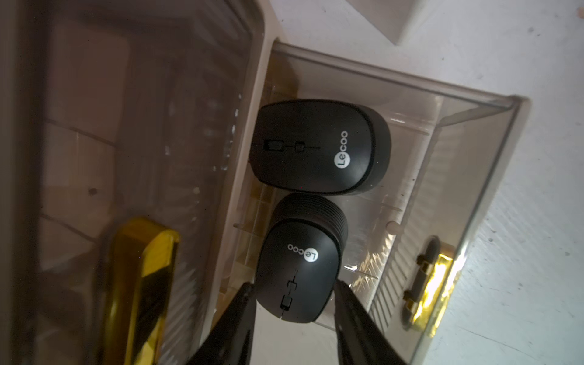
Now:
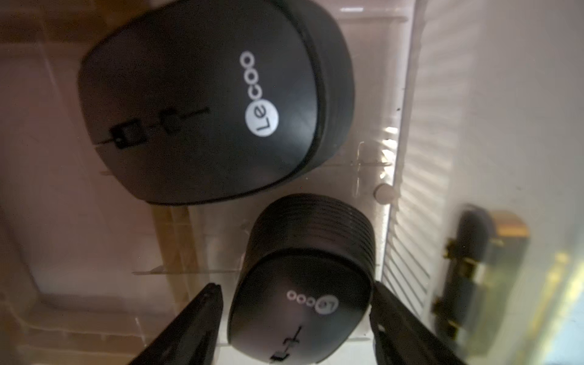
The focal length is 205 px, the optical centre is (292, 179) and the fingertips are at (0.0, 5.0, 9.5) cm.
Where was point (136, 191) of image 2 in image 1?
[257, 172]
